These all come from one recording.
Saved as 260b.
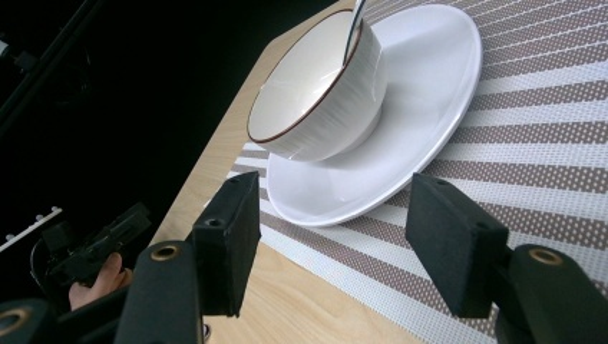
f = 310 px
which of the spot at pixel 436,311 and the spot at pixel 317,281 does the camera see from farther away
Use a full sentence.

For the spot at pixel 436,311 versus the spot at pixel 317,281, the deeper object is the spot at pixel 317,281.

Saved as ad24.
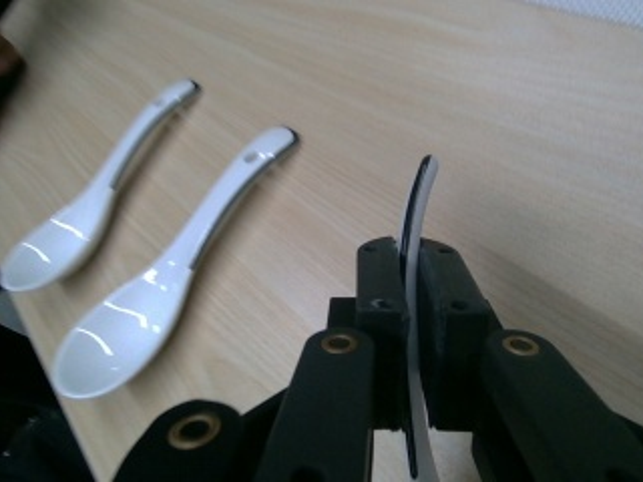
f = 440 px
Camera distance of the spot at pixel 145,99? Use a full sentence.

Along the camera's viewing axis, the spot at pixel 145,99 is 25.9 cm out.

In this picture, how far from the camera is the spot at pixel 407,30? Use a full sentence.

Measured from the camera, the spot at pixel 407,30 is 17.3 cm away.

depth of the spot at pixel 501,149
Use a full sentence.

Measured from the camera, the spot at pixel 501,149 is 13.6 cm away.

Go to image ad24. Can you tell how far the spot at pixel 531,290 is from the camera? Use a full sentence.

Relative to the camera, the spot at pixel 531,290 sits at a depth of 11.9 cm.

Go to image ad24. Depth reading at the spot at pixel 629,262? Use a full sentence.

The spot at pixel 629,262 lies at roughly 10.8 cm from the camera.

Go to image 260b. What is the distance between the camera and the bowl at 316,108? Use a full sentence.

The bowl at 316,108 has a depth from the camera of 18.0 cm.

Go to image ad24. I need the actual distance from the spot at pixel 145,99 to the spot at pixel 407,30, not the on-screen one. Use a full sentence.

Measured point to point, the spot at pixel 145,99 and the spot at pixel 407,30 are 16.0 cm apart.

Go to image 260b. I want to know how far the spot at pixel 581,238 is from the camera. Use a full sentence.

The estimated depth of the spot at pixel 581,238 from the camera is 11.9 cm.

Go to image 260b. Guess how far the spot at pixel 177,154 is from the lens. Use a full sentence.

The image puts the spot at pixel 177,154 at a depth of 112.6 cm.

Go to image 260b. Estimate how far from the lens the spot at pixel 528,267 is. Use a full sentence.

Along the camera's viewing axis, the spot at pixel 528,267 is 6.1 cm out.

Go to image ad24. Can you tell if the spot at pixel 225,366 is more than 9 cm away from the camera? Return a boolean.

True

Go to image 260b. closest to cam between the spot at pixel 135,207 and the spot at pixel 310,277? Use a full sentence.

Between the spot at pixel 310,277 and the spot at pixel 135,207, the nearer to the camera turns out to be the spot at pixel 310,277.

